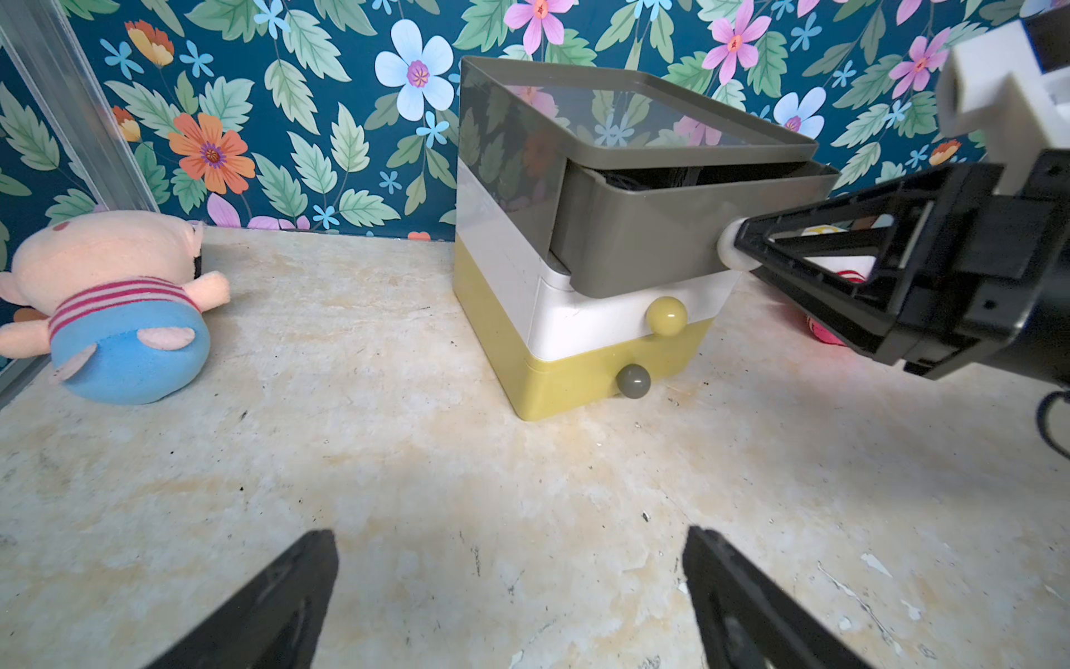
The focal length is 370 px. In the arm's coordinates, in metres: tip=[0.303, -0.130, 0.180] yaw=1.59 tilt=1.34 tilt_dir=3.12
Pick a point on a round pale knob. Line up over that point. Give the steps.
Round pale knob: at (666, 312)
Where the gripper would land: below the picture
Error right in the picture ≈ 0.125 m
Error up in the picture ≈ 0.190 m
Picture right, in the arm's axes = (cos(yaw), sin(yaw)) = (cos(1.59), sin(1.59)) = (-0.019, 1.000)
Picture up, in the arm's axes = (-sin(yaw), cos(yaw)) = (-1.000, -0.019)
Move = error right · picture right + error up · picture up = 0.125 · (-0.019, 1.000) + 0.190 · (-1.000, -0.019) = (-0.192, 0.121) m
New position = tip + move = (0.303, -0.130) + (-0.192, 0.121) = (0.111, -0.009) m
Length of the move = √((-0.192)² + 0.121²) = 0.227 m
Lined up to begin with (within 0.02 m)? 0.227 ≥ 0.02, so no
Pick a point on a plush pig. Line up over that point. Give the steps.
Plush pig: at (102, 270)
Where the gripper would land: below the picture
Error right in the picture ≈ -0.297 m
Error up in the picture ≈ 0.203 m
Picture right, in the arm's axes = (cos(yaw), sin(yaw)) = (cos(1.59), sin(1.59)) = (-0.019, 1.000)
Picture up, in the arm's axes = (-sin(yaw), cos(yaw)) = (-1.000, -0.019)
Move = error right · picture right + error up · picture up = -0.297 · (-0.019, 1.000) + 0.203 · (-1.000, -0.019) = (-0.197, -0.301) m
New position = tip + move = (0.303, -0.130) + (-0.197, -0.301) = (0.106, -0.431) m
Length of the move = √((-0.197)² + (-0.301)²) = 0.360 m
Lined up to begin with (within 0.02 m)? 0.360 ≥ 0.02, so no
